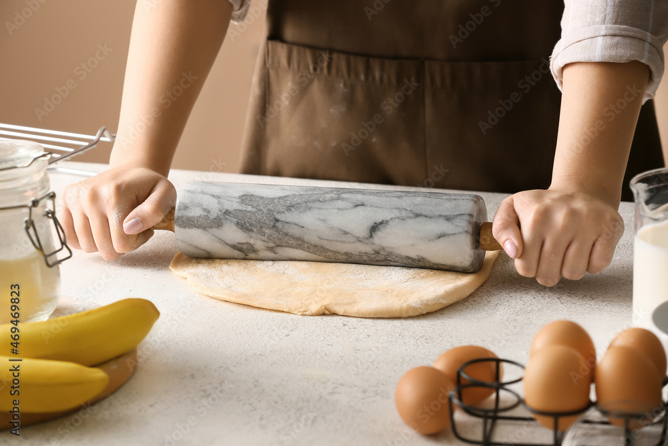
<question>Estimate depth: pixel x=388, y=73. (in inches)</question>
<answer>around 42.1 in</answer>
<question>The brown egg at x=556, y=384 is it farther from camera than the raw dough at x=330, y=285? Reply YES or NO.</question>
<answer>NO</answer>
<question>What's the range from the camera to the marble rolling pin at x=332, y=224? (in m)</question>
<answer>around 0.789 m</answer>
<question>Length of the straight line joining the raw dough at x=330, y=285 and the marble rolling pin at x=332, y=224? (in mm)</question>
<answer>around 56 mm</answer>
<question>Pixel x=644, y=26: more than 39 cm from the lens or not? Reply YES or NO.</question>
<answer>YES</answer>
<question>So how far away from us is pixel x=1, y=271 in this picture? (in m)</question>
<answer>around 0.640 m</answer>
